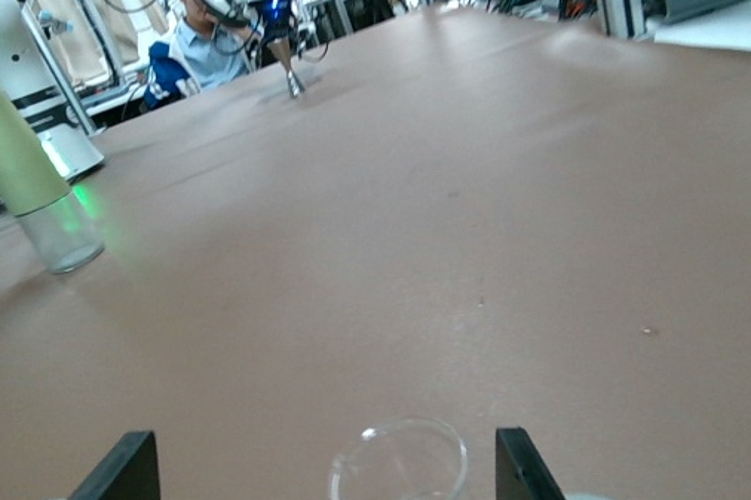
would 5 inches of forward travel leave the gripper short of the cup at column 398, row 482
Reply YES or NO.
NO

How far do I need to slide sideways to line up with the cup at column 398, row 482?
1.0 inches right

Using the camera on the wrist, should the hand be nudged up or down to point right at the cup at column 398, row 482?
down

